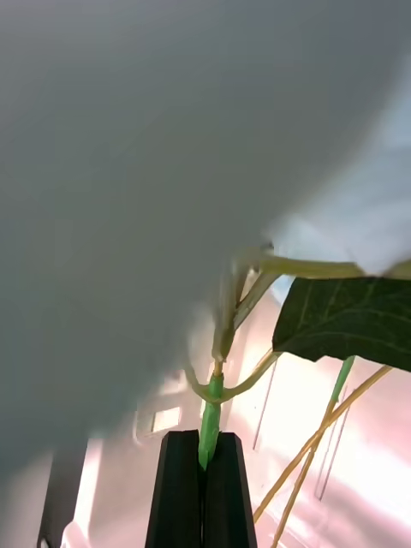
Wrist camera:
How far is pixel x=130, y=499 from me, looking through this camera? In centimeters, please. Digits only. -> 20.6
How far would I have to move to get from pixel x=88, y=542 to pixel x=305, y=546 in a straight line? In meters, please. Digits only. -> 0.130
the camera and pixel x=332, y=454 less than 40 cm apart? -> yes
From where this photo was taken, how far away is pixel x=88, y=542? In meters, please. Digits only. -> 0.189
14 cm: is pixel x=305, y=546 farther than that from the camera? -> yes
